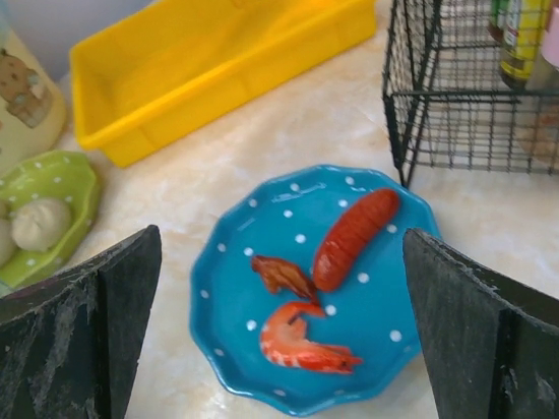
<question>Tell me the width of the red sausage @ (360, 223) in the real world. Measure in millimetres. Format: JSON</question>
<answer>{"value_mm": 27}</answer>
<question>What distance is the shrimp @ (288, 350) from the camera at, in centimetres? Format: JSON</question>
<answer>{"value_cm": 29.6}</answer>
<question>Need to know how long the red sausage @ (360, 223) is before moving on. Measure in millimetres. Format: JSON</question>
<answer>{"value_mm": 92}</answer>
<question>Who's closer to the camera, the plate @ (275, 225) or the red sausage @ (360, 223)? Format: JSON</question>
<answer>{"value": "red sausage"}</answer>
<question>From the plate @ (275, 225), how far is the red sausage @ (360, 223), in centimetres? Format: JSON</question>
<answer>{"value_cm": 8.3}</answer>
